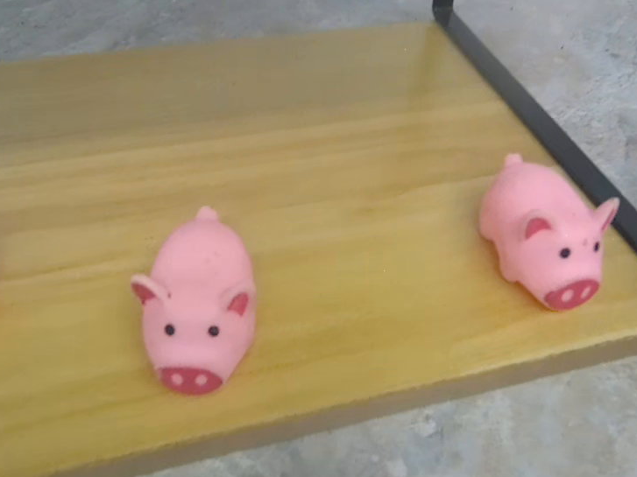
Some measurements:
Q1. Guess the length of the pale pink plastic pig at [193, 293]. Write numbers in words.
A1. four centimetres

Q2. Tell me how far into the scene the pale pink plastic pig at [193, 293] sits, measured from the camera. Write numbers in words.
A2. sixteen centimetres

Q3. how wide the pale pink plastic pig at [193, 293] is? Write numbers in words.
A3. three centimetres

